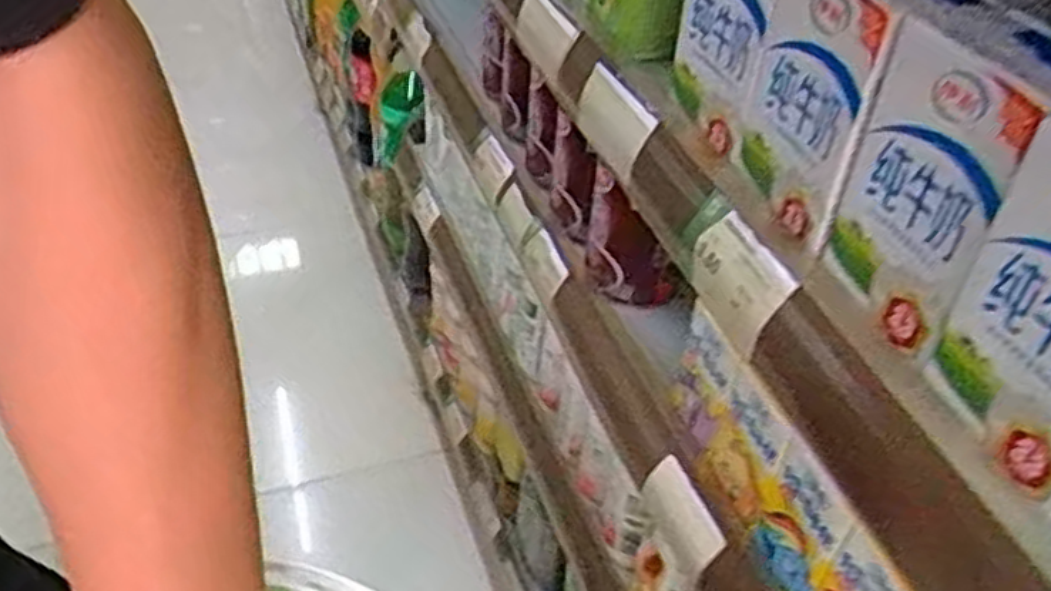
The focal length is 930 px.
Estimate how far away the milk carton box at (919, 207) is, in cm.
31.4
